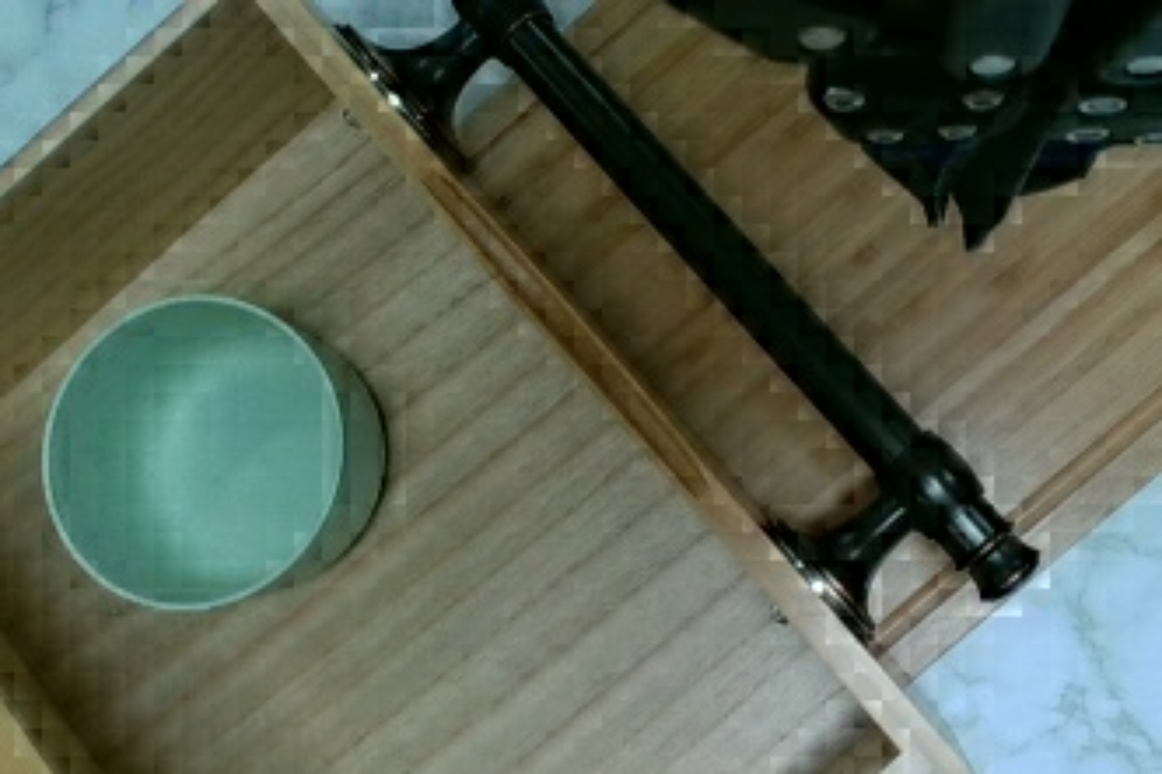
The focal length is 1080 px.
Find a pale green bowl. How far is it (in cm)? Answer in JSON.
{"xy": [204, 453], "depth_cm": 43.1}
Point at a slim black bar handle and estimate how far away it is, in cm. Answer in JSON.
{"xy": [740, 288], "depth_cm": 36.6}
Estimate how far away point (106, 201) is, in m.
0.408
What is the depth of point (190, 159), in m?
0.418
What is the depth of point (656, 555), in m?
0.421
